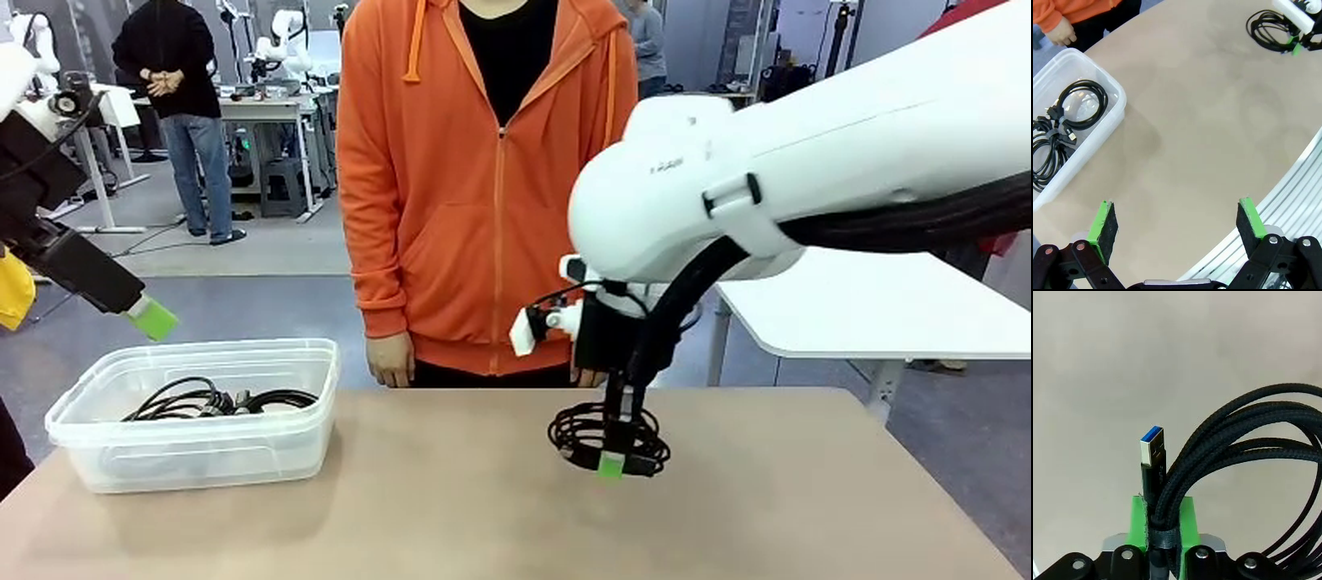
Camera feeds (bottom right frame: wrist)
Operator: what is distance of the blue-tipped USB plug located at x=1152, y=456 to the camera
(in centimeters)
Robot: Its depth is about 12.6 centimeters.
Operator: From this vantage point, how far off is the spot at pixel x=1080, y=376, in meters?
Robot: About 0.275 meters from the camera.
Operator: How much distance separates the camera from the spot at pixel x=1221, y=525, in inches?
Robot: About 12.4 inches.
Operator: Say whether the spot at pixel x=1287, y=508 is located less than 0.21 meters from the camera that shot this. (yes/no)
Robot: no
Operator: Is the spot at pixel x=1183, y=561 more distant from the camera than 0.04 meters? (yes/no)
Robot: yes
